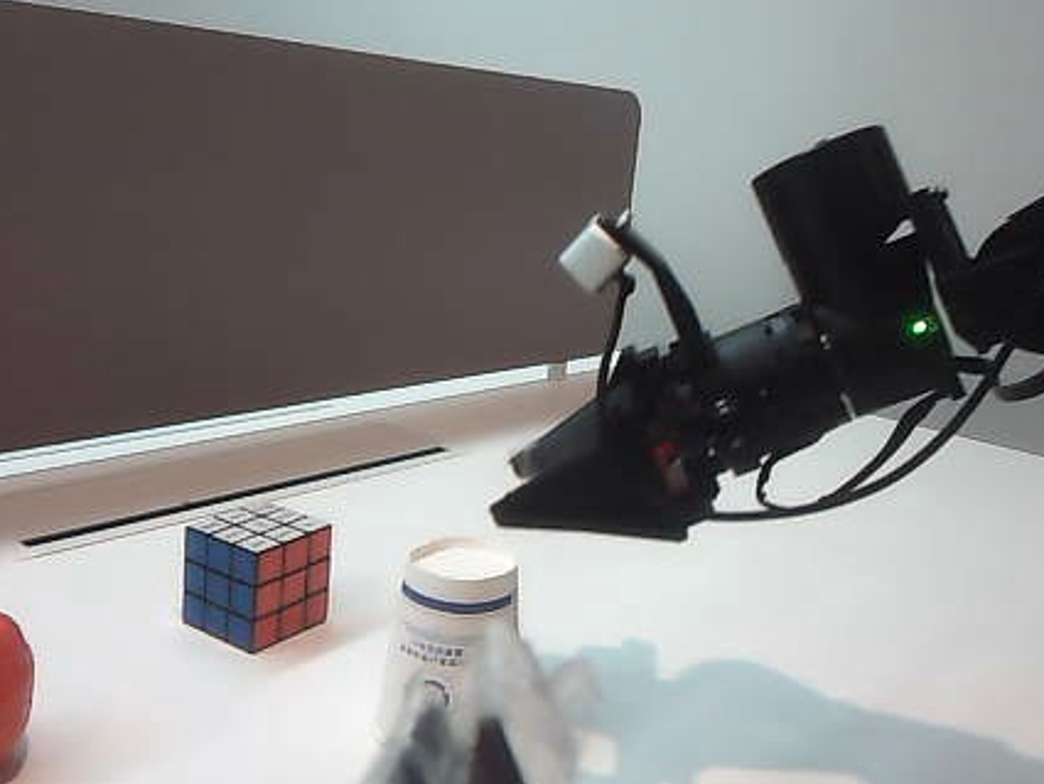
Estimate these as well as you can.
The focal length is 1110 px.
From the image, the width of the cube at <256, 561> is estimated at 7.8 cm.
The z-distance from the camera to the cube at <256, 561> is 59.4 cm.
